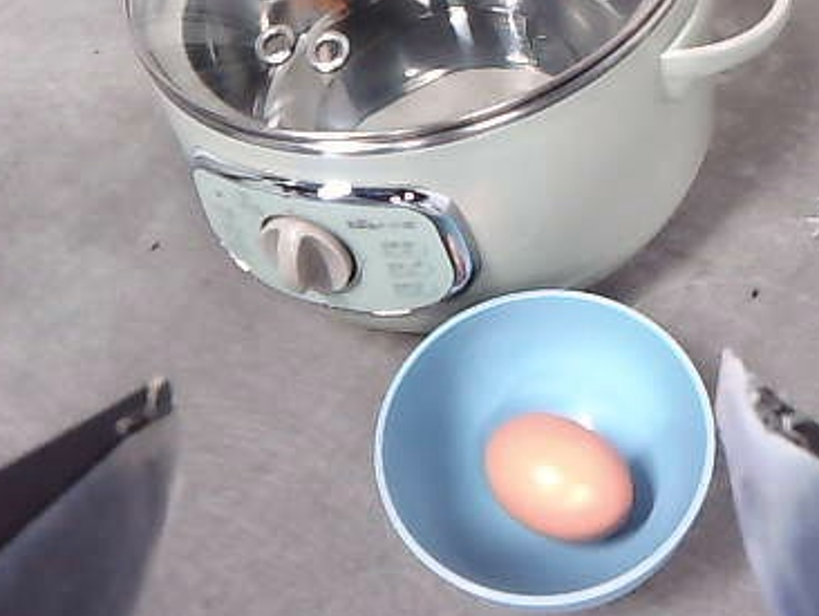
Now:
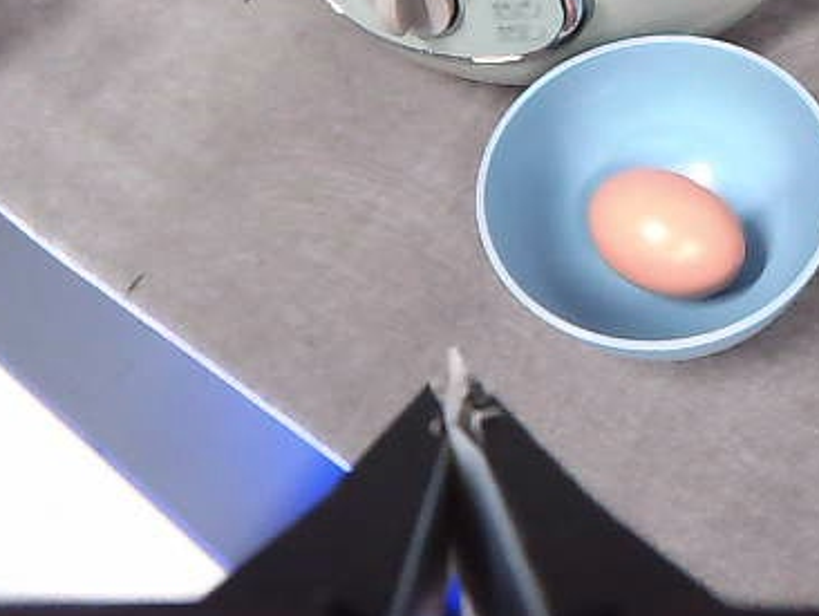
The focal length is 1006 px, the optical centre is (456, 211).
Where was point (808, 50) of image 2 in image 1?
[679, 295]
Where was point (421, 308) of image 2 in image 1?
[322, 561]
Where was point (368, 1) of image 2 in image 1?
[270, 260]
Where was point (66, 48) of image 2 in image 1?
out of view
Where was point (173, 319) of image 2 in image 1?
hidden
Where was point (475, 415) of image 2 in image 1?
on the gripper
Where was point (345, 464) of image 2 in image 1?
out of view
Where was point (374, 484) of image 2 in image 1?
on the gripper
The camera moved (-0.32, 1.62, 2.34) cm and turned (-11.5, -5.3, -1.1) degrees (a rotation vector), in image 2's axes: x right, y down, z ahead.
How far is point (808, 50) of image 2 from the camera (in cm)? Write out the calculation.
Match in image 1: (679, 295)
Lens distortion: small
Without the rotation = (679, 295) rotated by (11.5, 5.3, 1.1) degrees = (780, 97)
Disparity in y = 97 - 50 = 47 px
Pixels from centre = 97 - 211 = -114 px
Depth = (focal length × move down - pixels from centre × move ahead) / disparity = (1006 × 1.62 - (-114) × 2.34) / 47 = (1629.72 - (-266.76)) / 47 = 1896.48 / 47 = 40.4 cm
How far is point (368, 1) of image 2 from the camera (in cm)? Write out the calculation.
Match in image 1: (270, 260)
Lens distortion: small
Without the rotation = (270, 260) rotated by (11.5, 5.3, 1.1) degrees = (365, 55)
Disparity in y = 55 - 1 = 54 px
Pixels from centre = 55 - 211 = -156 px
Depth = (focal length × move down - pixels from centre × move ahead) / disparity = (1006 × 1.62 - (-156) × 2.34) / 54 = (1629.72 - (-365.04)) / 54 = 1994.76 / 54 = 36.9 cm
